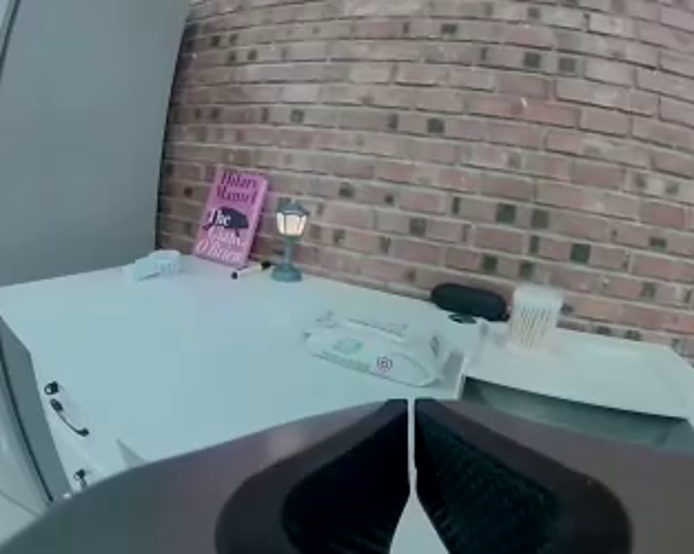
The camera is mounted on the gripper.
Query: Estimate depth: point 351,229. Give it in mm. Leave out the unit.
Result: 807
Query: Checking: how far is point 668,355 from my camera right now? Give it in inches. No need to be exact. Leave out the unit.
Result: 19
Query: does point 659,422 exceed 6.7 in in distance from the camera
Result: yep
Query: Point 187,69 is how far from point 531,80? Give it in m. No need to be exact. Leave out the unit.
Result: 1.02
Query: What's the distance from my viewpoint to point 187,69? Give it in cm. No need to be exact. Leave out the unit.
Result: 94
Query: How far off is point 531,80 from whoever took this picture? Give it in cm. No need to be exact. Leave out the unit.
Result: 57
